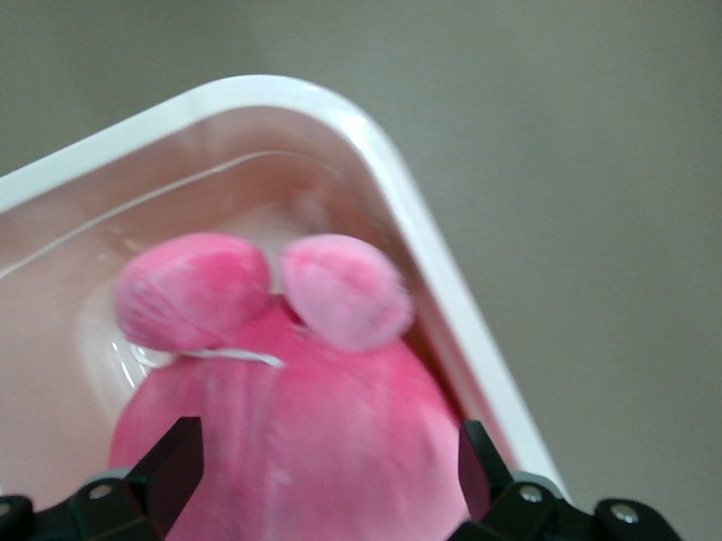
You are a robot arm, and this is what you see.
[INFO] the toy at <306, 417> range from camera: 0.18 metres
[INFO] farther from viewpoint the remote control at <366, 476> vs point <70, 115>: Not found
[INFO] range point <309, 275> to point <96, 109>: 0.22 metres
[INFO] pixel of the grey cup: No grey cup in view
